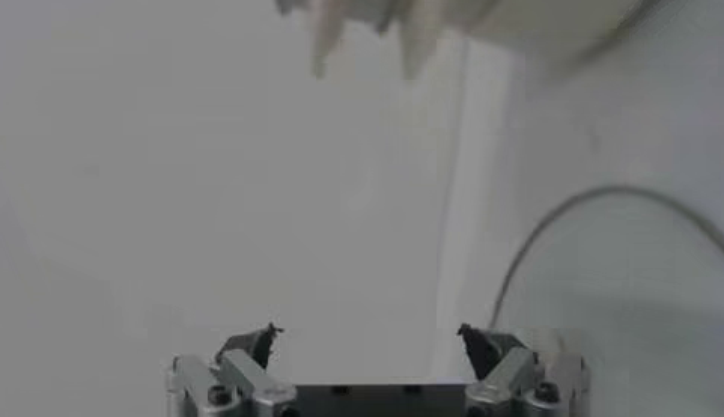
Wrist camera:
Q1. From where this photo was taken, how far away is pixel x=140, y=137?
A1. 579 millimetres

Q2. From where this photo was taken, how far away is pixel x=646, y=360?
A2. 251 millimetres

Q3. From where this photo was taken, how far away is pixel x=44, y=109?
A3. 564 millimetres

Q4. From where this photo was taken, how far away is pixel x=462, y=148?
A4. 596 millimetres

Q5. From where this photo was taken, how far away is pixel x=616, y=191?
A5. 298 millimetres

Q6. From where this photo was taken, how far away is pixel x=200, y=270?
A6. 578 millimetres

